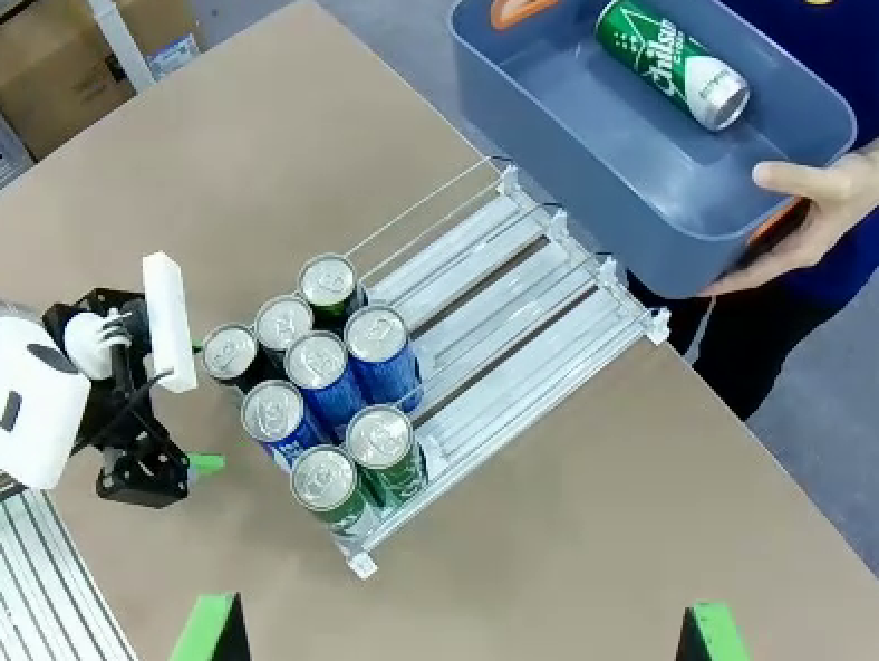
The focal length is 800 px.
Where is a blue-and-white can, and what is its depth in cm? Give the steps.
Pixel: (378, 340)
Opposite edges: (352, 370), (412, 351)
Span in the image = √((412 - 352)² + (370 - 351)²) = 63 px
Real span ≈ 5.1 cm
Depth = focal length × real span / span in the image = 800 × 5.1 / 63 = 64.8 cm
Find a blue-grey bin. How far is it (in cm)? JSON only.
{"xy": [556, 72], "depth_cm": 68.5}
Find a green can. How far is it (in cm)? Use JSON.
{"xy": [636, 34], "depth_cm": 62.7}
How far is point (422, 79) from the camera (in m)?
2.036
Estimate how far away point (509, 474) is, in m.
0.737
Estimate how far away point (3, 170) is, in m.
1.846
